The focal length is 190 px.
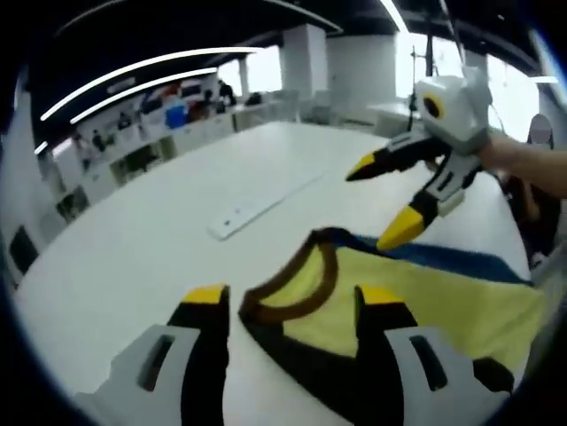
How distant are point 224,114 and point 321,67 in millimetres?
2951

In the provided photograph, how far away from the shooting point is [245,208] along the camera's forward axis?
0.347m

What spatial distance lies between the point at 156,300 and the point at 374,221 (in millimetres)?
355

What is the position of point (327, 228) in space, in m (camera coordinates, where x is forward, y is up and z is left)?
(0.263, -0.028, -0.053)

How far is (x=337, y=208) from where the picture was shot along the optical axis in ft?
1.076

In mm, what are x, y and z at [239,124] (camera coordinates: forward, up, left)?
(3250, 1594, 958)

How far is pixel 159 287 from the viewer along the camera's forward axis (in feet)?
0.669

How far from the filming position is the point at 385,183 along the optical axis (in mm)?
388

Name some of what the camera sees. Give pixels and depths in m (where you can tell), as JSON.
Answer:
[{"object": "white table", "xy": [160, 240], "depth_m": 0.282}, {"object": "yellow garment", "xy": [443, 301]}, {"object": "white power strip", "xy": [257, 211], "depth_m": 0.336}]

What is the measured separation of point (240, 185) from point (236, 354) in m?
0.351

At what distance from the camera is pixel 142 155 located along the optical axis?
6.798ft

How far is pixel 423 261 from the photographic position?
206mm

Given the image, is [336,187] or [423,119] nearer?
[423,119]

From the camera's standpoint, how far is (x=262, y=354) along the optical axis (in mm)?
144

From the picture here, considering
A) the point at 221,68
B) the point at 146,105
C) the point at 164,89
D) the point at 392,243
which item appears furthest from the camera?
the point at 221,68

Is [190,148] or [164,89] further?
[164,89]

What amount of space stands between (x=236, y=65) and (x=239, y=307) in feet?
22.623

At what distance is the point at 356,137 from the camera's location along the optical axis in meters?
0.697
